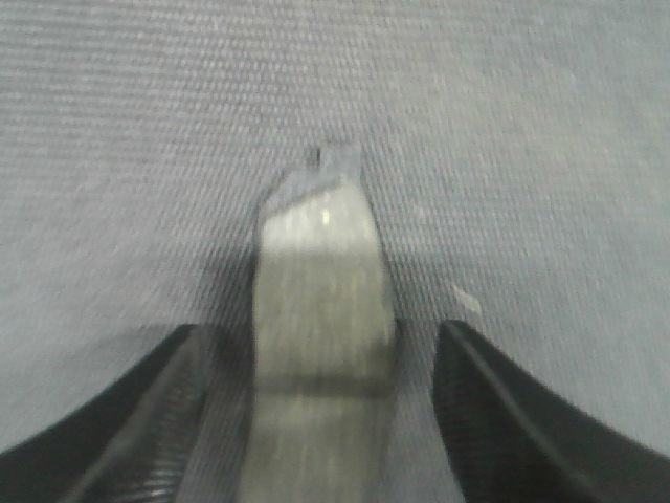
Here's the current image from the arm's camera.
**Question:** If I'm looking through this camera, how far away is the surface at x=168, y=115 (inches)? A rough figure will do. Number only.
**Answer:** 5

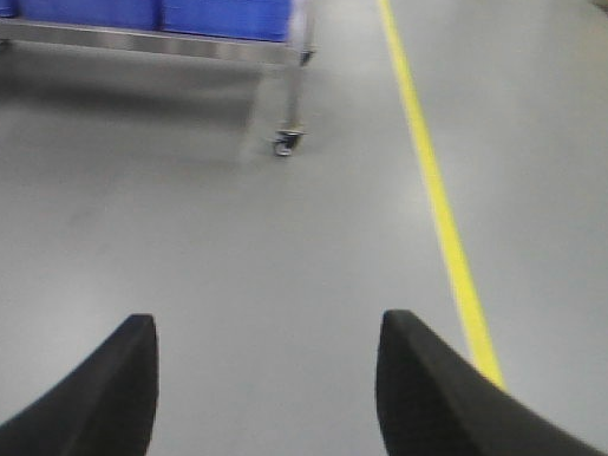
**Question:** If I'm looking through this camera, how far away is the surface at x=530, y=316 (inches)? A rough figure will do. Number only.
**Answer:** 61

